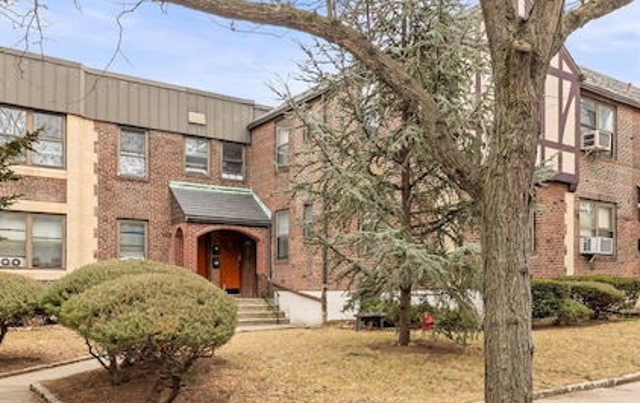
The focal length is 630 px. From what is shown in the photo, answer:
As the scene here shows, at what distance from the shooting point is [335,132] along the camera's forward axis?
10.6 meters

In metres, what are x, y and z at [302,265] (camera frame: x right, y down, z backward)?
(-0.49, 1.88, -18.46)

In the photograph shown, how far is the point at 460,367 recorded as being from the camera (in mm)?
9166

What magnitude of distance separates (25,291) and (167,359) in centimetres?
571

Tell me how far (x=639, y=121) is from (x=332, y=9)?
17.5 metres

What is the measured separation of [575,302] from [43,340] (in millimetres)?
12088

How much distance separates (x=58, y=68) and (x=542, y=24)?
56.1 feet

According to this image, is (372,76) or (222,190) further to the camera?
(222,190)

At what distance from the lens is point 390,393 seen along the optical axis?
307 inches

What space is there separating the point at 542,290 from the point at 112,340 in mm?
10608

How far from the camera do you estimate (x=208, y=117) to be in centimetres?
2154

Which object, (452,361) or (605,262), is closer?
(452,361)

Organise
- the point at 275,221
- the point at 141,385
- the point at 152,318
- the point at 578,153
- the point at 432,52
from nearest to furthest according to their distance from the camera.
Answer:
the point at 152,318, the point at 141,385, the point at 432,52, the point at 578,153, the point at 275,221

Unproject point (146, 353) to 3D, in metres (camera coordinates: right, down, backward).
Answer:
(-1.86, 1.64, -6.92)

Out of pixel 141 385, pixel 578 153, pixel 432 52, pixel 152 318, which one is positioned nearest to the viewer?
pixel 152 318

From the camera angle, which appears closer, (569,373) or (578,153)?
(569,373)

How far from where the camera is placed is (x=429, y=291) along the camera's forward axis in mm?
10914

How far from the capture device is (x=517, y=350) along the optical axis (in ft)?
14.1

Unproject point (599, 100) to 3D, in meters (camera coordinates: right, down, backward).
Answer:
(8.37, -3.03, -18.38)

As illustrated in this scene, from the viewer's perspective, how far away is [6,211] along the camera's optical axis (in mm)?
18071

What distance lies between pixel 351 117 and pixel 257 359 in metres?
4.21

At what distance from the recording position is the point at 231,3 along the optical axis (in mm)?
5014

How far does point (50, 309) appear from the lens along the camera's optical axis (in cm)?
963
